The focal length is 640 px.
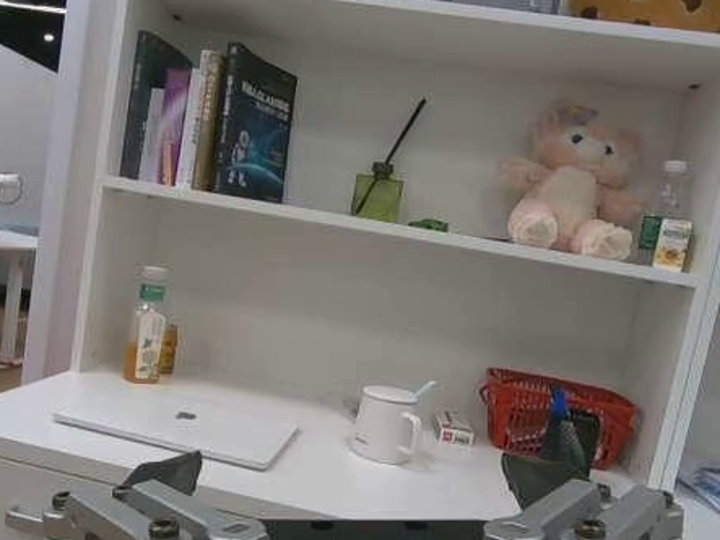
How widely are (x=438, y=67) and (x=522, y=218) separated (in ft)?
1.23

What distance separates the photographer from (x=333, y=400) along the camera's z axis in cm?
119.4

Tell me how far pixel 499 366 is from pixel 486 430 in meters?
0.13

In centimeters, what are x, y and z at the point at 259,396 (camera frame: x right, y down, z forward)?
(-18.4, 23.1, 114.2)

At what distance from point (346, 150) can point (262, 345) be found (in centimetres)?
42.1

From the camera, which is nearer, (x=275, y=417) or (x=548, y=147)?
(x=275, y=417)

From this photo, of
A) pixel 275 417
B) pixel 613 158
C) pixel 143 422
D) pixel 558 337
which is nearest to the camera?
pixel 143 422

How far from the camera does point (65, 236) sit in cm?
132.1

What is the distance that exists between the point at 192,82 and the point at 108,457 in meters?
0.66

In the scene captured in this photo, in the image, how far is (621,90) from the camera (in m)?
1.20

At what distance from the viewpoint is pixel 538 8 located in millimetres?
1020

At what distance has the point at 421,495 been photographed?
2.630 ft

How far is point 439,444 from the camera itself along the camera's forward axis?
1042mm

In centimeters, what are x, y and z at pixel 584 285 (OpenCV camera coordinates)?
(41.9, 3.1, 121.7)

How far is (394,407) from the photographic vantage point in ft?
2.94

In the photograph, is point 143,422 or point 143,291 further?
point 143,291

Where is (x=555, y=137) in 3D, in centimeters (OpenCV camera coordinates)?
(33.9, -22.9, 114.9)

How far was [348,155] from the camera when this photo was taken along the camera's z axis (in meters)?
1.25

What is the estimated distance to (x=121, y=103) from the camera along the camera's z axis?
107.7 cm

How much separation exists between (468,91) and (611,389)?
62.2cm

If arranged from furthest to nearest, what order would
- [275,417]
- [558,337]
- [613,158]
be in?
[558,337]
[613,158]
[275,417]

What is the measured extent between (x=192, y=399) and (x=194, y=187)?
356 mm

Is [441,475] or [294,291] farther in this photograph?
[294,291]
